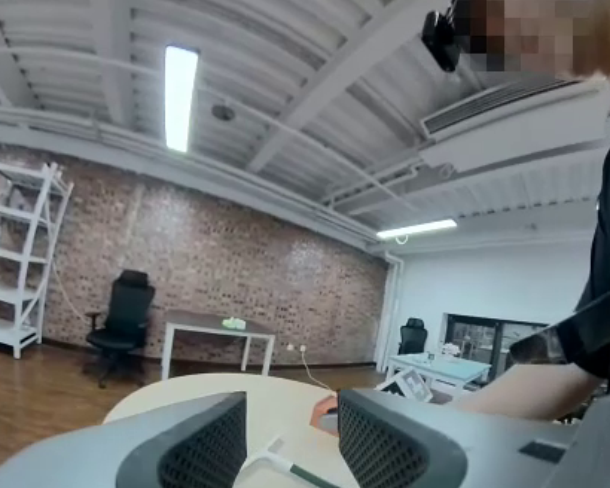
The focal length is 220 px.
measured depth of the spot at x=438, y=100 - 1.68m
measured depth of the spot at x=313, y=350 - 3.51m
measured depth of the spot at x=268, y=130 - 2.45m
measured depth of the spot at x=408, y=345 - 3.39m
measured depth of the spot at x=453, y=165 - 1.95m
